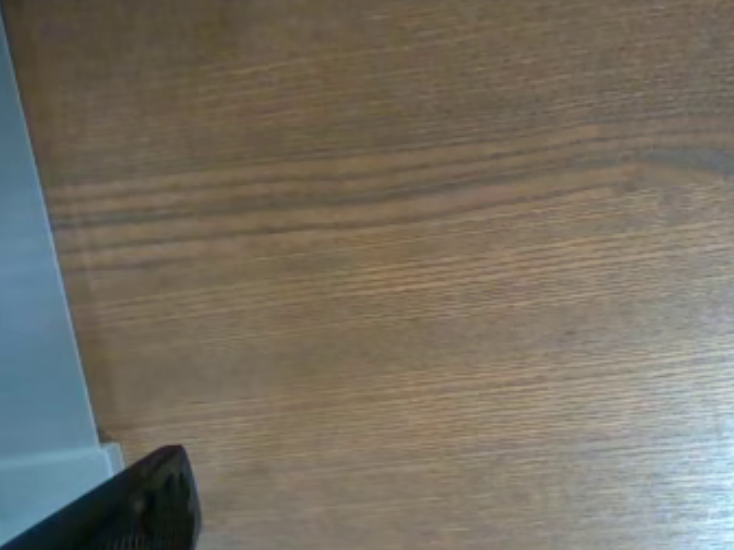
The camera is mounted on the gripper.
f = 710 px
### Depth estimate for the surface at (x=344, y=40), please.
Somewhere near 27.6 centimetres.

### What depth does the camera see the surface at (x=250, y=230) at?
29.7 centimetres from the camera.

### I'm wondering how far the surface at (x=311, y=173) is from the surface at (x=315, y=162).
About 0.5 centimetres, straight-line.

### camera to the surface at (x=116, y=297) distance pls
The depth is 31.4 centimetres.

